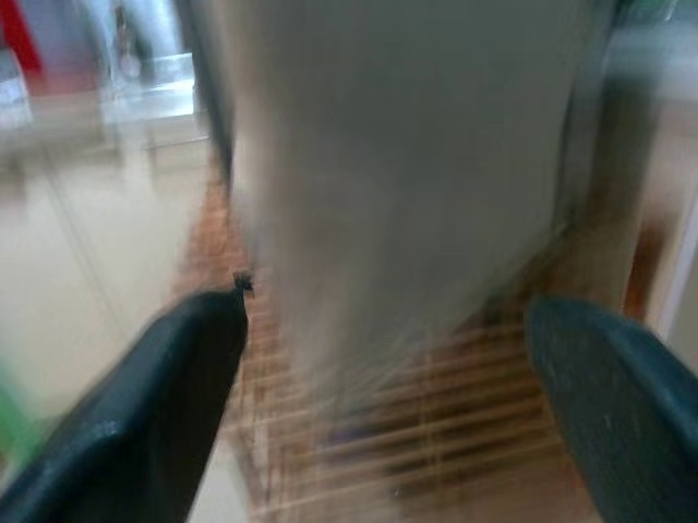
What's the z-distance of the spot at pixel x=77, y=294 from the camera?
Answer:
94.3 centimeters
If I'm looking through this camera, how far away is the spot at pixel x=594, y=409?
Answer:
7.5 centimeters
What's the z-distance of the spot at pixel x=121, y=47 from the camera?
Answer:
112.8 centimeters
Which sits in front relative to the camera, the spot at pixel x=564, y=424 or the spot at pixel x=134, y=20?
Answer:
the spot at pixel x=564, y=424
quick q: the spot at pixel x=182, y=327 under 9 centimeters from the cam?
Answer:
yes
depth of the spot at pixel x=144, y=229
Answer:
90.8 centimeters
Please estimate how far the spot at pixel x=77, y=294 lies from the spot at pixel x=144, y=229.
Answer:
21.4 centimeters
